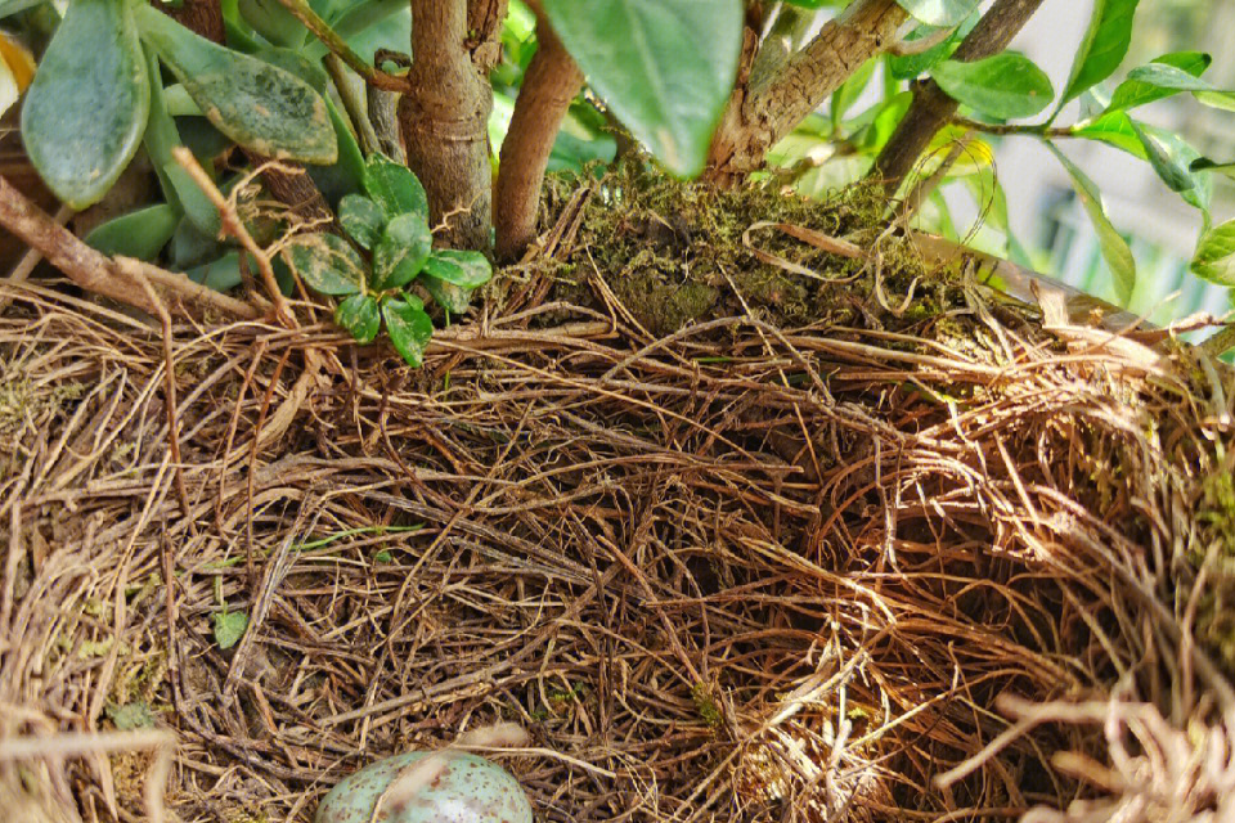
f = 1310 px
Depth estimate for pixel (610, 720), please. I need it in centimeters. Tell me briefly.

The distance between the lens and pixel (610, 720) is 22.4 centimeters.

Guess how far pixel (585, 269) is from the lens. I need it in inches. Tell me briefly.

Relative to the camera, pixel (585, 269) sits at a depth of 8.6 inches.

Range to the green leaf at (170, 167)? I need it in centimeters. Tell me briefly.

From where the picture was taken, the green leaf at (170, 167) is about 19.4 centimeters away.

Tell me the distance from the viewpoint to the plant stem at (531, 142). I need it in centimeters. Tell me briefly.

The distance between the lens and the plant stem at (531, 142) is 19.8 centimeters.

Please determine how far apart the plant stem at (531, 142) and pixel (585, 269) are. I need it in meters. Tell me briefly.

The plant stem at (531, 142) and pixel (585, 269) sit about 0.026 meters from each other.

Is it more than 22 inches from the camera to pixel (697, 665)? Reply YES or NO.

NO

